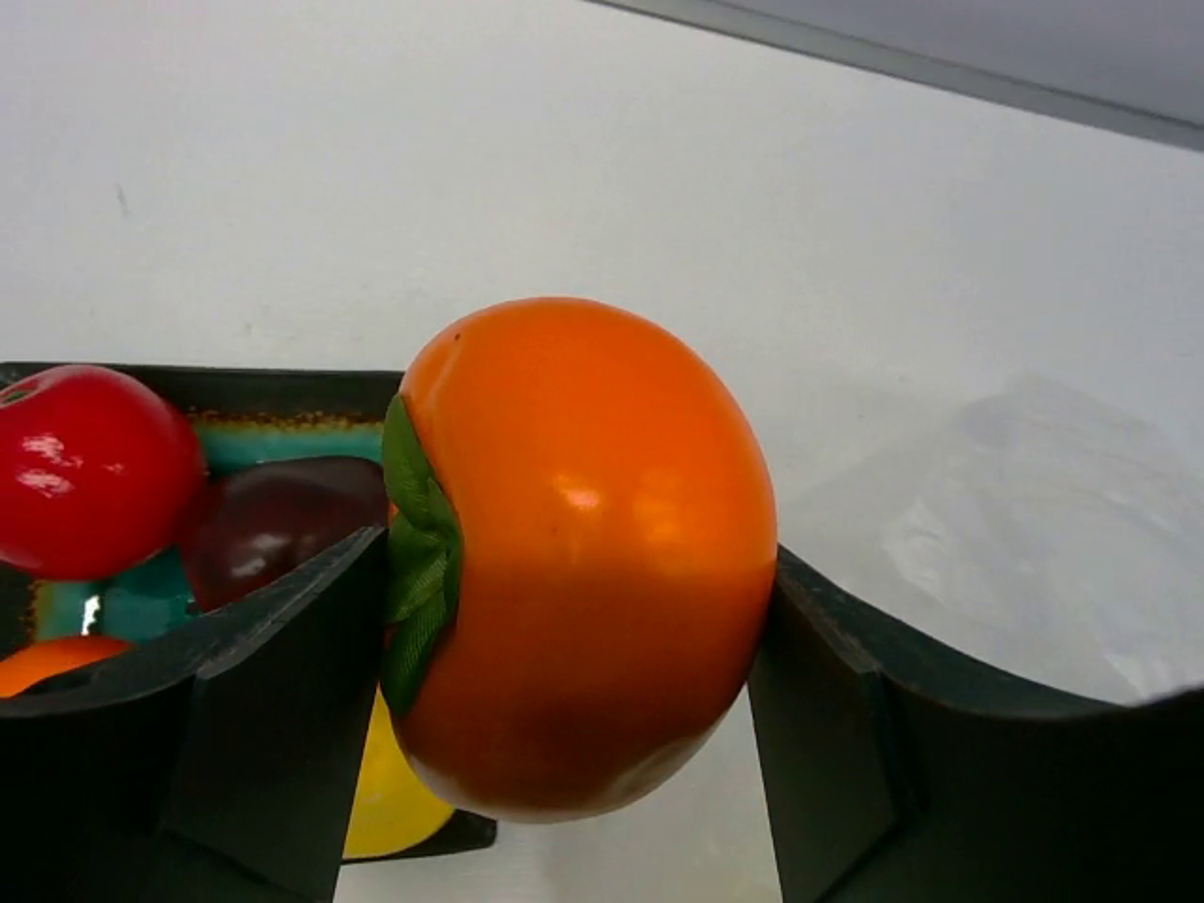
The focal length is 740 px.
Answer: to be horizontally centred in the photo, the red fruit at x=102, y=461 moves right.
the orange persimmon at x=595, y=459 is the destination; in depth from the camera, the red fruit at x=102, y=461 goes closer
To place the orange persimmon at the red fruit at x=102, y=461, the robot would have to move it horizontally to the left in the image.
